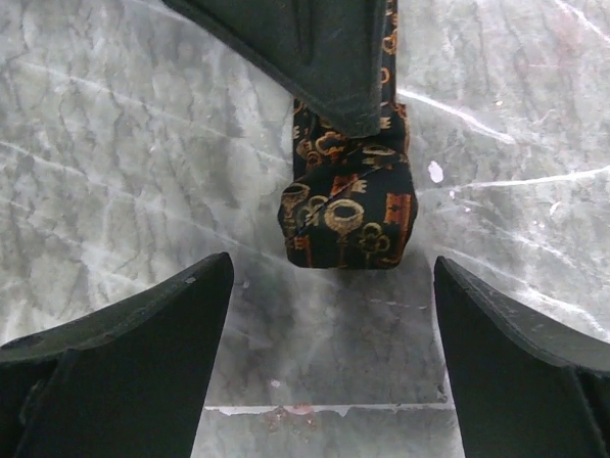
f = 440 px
Would you say the fabric @ (x=348, y=199) is less than 1 cm from the gripper's fingertips? True or false?
Answer:
false
